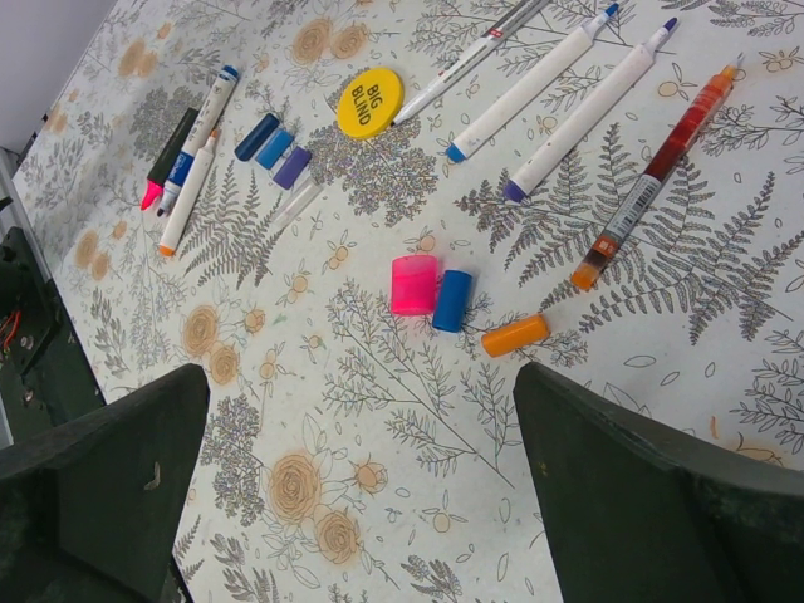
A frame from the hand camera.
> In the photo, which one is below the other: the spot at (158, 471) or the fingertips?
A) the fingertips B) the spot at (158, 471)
B)
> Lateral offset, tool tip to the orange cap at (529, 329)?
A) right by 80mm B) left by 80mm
A)
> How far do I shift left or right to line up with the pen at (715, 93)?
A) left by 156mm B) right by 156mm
B)
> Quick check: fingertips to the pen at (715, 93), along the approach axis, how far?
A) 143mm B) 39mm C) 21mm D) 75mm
A)
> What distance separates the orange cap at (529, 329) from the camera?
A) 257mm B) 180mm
A)
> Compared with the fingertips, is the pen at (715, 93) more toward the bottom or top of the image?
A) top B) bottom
A)
